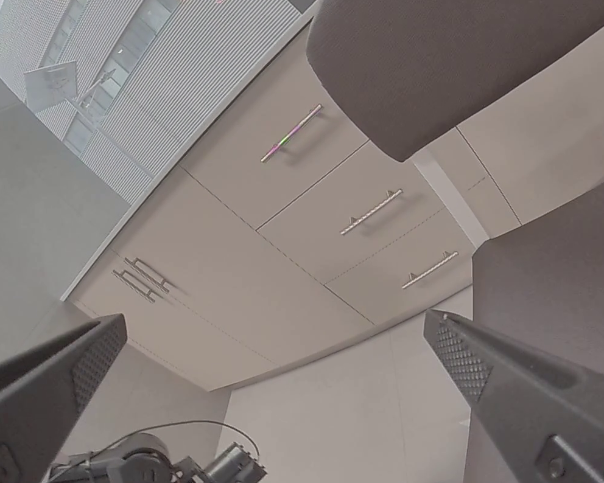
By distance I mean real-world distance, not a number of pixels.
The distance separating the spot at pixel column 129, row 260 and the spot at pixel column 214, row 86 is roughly 24 inches.
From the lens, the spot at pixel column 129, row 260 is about 31 inches away.
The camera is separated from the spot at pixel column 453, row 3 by 8 inches.
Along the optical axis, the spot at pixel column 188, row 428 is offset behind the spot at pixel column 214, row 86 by 8 inches.
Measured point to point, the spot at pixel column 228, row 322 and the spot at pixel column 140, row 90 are 34 inches apart.
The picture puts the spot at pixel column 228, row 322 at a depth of 36 inches.
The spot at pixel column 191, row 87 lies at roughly 37 inches from the camera.
